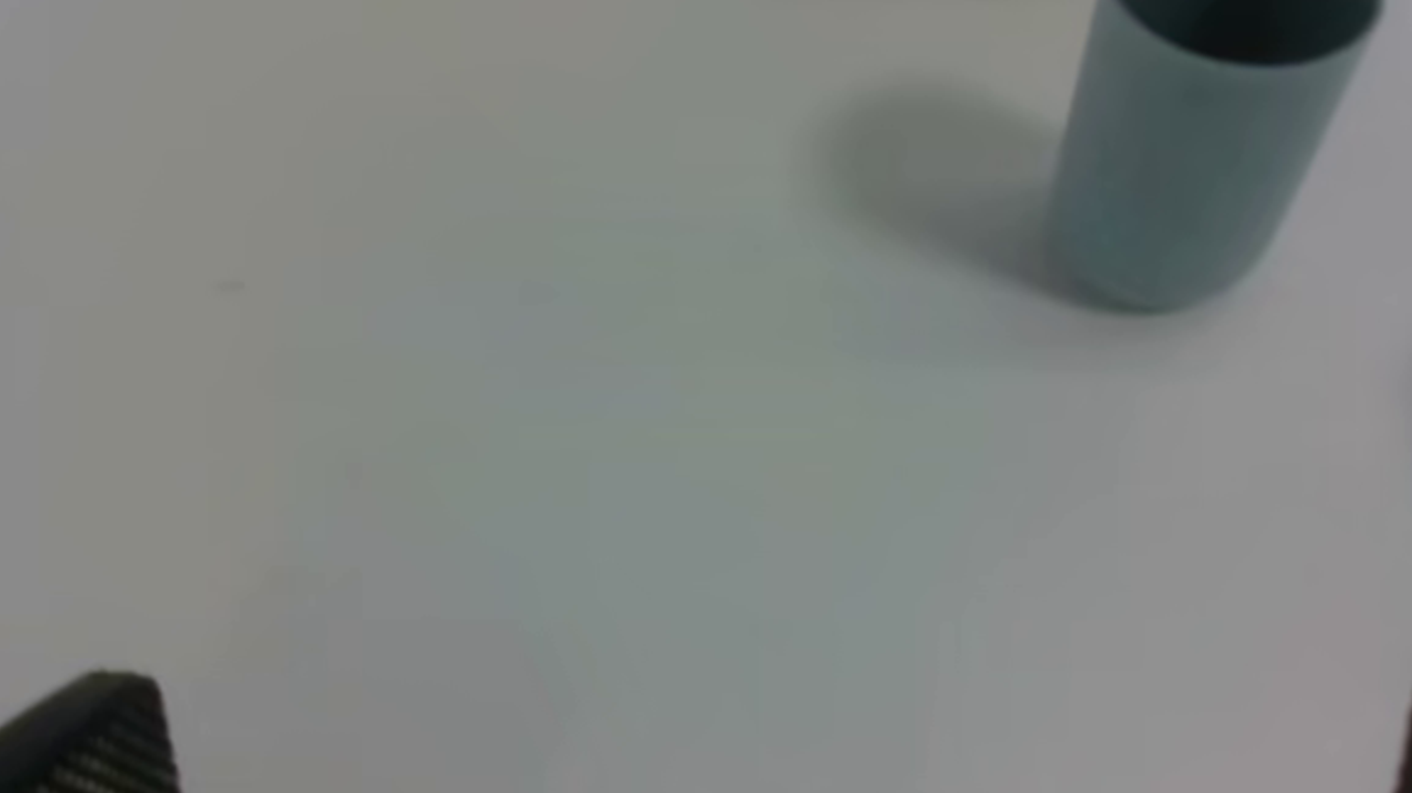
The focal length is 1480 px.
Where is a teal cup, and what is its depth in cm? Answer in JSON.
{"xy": [1202, 108], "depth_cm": 38.6}
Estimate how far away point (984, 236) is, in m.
0.471
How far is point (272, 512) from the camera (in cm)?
41.3
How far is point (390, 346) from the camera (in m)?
0.448
